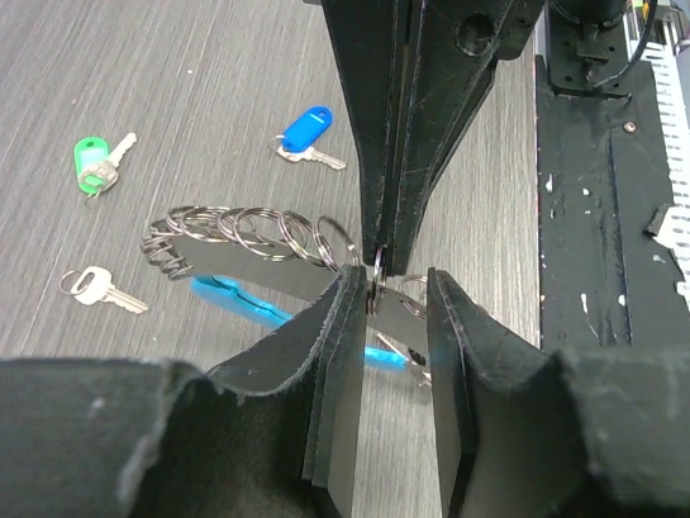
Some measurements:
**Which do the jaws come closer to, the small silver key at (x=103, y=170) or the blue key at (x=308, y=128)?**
The blue key.

